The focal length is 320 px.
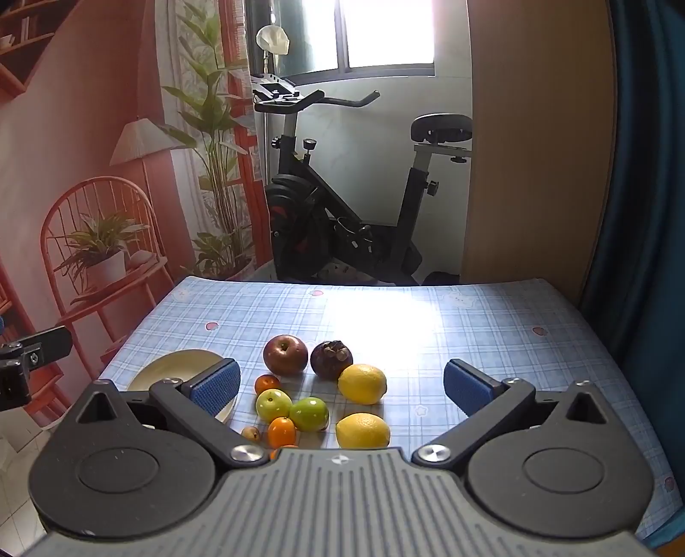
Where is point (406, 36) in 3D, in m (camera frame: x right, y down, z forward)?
(0.328, -1.163, 1.165)

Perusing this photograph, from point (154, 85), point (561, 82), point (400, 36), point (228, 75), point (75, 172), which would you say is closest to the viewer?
point (561, 82)

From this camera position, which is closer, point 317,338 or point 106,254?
point 317,338

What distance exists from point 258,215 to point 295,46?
1.048 meters

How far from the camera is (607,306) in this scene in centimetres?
50.8

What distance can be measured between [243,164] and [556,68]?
1112mm

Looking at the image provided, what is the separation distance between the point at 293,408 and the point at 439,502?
362 millimetres

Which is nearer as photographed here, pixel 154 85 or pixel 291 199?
pixel 154 85

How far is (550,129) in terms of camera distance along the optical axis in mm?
492

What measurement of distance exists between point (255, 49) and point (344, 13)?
21.09 inches

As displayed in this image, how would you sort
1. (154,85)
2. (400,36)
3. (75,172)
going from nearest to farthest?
(75,172), (154,85), (400,36)

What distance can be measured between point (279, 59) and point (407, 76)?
85.0 centimetres

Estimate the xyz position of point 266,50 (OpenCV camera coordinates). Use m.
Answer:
(-0.387, -1.259, 1.382)

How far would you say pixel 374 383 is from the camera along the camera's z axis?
15.48 inches

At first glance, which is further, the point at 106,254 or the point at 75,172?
the point at 106,254

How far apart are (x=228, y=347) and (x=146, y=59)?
3.077 ft

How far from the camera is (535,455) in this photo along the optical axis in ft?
0.158

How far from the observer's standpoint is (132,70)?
0.673m

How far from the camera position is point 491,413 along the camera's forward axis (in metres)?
0.069

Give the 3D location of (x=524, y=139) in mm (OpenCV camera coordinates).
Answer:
(389, -295, 533)

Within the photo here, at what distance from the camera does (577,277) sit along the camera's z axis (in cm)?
58.7

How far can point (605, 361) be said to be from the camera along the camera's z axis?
1.294ft

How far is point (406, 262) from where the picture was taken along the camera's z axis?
4.086 ft
